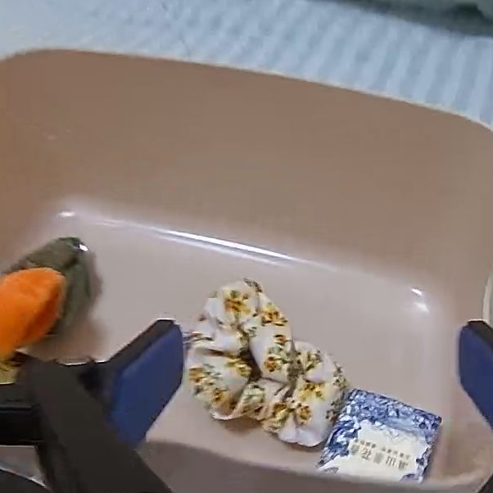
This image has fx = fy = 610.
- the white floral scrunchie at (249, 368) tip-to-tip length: 8.3 centimetres
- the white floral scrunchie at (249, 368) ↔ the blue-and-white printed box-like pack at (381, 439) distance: 6.9 centimetres
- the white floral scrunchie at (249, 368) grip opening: 5.2 centimetres
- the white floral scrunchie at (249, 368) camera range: 27.5 centimetres
